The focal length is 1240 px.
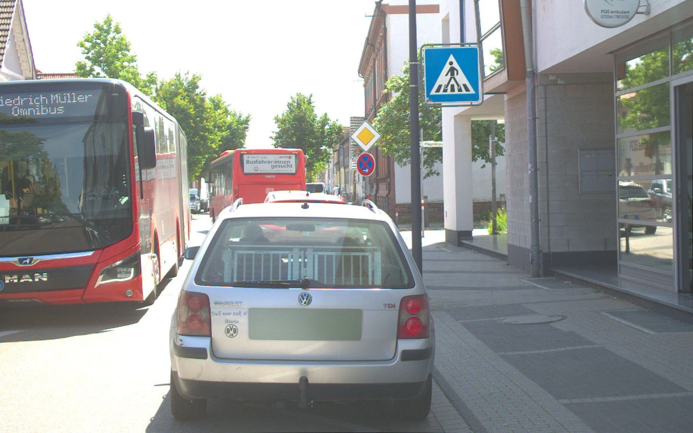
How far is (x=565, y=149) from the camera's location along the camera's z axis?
19.3 metres

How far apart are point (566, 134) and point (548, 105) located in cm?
55

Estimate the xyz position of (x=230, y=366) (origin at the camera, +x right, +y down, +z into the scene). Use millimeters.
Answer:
(-674, 911, 7327)

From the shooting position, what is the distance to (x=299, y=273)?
7621 millimetres

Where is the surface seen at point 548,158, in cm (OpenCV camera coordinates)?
(322, -83, 1950)

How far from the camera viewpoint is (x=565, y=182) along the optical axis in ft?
63.5

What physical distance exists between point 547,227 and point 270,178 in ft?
76.1

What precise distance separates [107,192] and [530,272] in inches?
320

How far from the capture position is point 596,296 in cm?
1617

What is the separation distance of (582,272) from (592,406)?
10.3m

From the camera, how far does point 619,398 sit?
875 cm

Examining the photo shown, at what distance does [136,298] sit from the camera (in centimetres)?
1457

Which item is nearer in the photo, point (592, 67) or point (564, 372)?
point (564, 372)

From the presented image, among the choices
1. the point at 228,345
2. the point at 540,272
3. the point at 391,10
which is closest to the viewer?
the point at 228,345

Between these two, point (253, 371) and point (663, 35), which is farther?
point (663, 35)

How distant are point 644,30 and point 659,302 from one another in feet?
9.91

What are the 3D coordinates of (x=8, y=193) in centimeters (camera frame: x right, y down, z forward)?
(-461, -25, 1698)

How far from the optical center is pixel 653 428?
25.6 ft

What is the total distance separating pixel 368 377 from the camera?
7266mm

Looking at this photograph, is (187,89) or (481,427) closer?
(481,427)

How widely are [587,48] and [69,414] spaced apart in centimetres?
1020

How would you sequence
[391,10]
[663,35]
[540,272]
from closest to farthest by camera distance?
[663,35], [540,272], [391,10]

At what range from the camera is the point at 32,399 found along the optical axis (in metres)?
9.26
